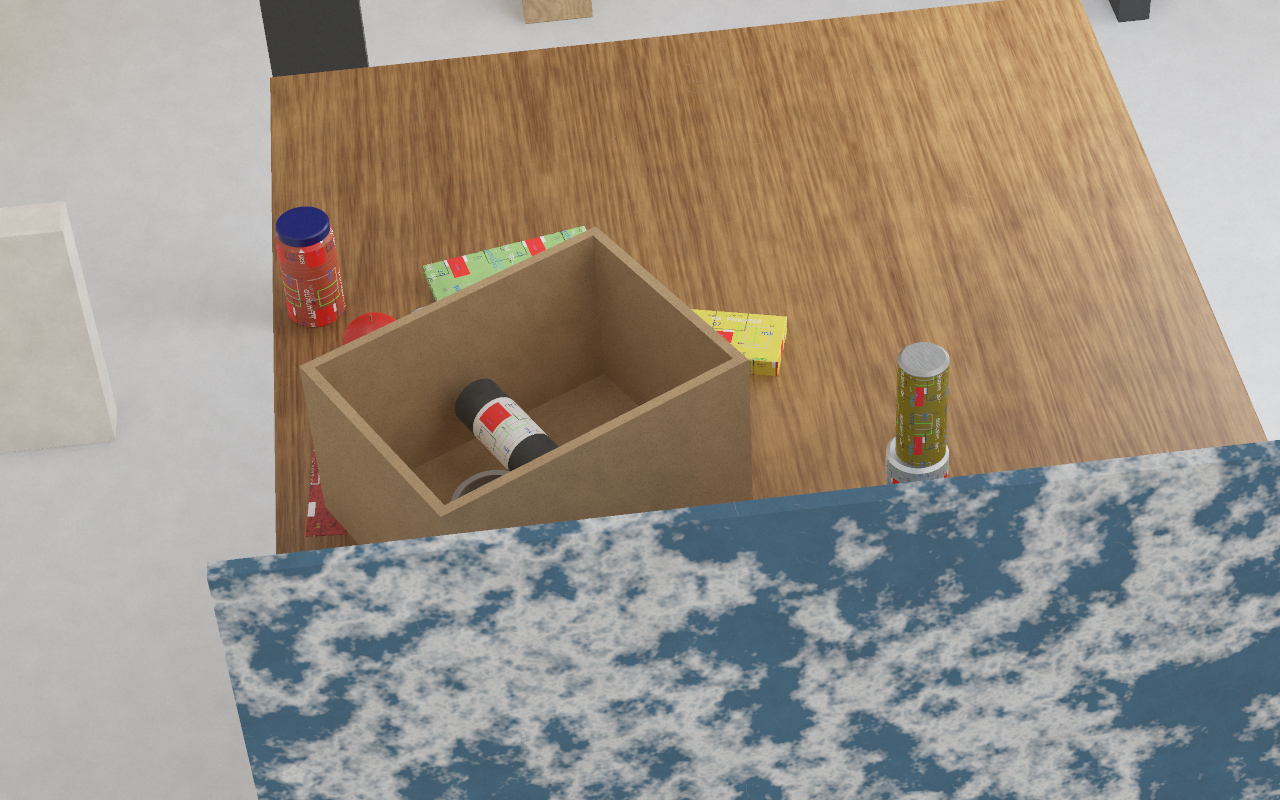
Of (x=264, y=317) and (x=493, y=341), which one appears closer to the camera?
(x=493, y=341)

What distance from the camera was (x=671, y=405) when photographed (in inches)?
112.17

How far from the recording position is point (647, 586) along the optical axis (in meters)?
2.496

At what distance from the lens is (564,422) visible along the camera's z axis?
3144 mm

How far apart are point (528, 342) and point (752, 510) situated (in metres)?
0.706

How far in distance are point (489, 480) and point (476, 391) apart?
0.116 metres

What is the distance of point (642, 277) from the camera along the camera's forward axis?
299.8cm

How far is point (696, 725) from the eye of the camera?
263.9cm

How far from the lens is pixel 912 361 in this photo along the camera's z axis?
2652mm

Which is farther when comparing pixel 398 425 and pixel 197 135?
pixel 197 135

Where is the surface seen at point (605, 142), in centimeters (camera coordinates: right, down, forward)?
(-4.7, -35.0, 356.1)

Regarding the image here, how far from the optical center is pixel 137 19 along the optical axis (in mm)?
5482

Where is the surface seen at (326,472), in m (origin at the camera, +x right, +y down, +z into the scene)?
(-0.359, 0.083, 2.998)

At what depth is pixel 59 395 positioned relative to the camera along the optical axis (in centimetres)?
443.3

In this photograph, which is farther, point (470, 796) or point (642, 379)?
point (642, 379)

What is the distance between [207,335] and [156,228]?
0.345 m

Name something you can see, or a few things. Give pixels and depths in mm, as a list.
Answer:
- can (922, 404): 2665 mm

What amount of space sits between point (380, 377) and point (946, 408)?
67.7 cm
